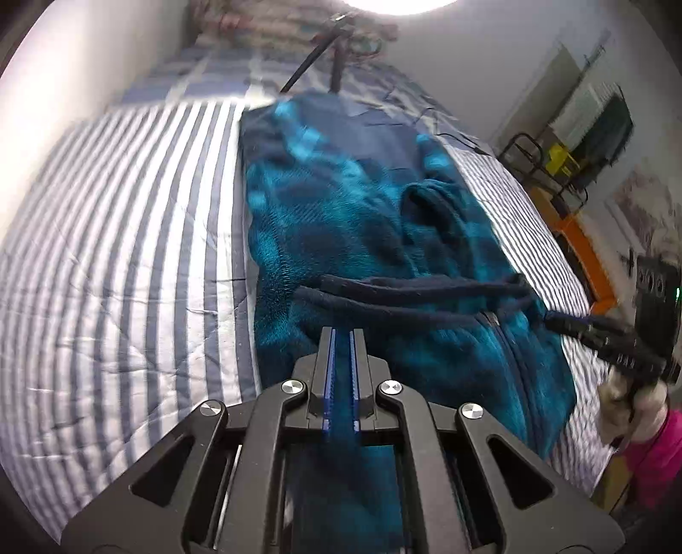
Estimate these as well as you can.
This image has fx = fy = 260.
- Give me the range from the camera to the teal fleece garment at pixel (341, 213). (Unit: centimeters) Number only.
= 18.5
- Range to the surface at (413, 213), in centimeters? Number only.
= 23.2
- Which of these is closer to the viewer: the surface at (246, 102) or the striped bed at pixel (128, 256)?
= striped bed at pixel (128, 256)
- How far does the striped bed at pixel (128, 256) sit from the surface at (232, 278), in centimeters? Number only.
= 9.0
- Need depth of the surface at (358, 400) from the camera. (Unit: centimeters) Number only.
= 7.4
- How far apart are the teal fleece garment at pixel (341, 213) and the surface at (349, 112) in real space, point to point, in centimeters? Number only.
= 24.9
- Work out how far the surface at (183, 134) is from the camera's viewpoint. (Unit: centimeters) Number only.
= 24.8
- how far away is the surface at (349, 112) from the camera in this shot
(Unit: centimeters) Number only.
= 33.9
